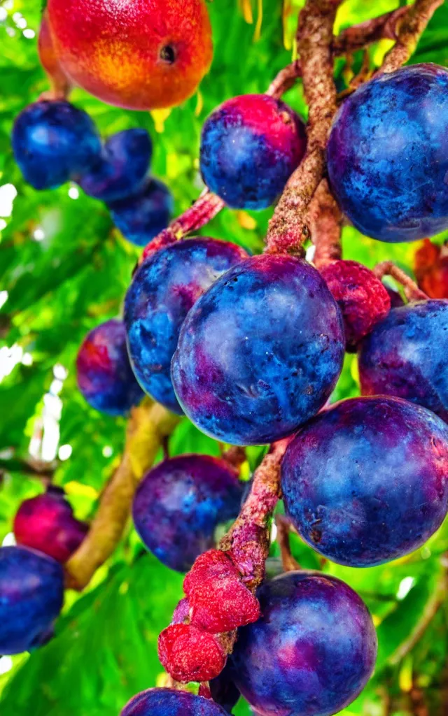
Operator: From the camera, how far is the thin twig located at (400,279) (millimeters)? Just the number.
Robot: 178
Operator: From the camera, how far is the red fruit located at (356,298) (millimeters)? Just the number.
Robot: 162
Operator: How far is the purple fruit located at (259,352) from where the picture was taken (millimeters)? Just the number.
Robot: 140
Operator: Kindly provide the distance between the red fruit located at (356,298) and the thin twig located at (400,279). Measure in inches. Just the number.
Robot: 0.8
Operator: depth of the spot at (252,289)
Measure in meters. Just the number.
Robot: 0.141
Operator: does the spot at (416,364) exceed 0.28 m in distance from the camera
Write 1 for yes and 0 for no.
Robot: 0
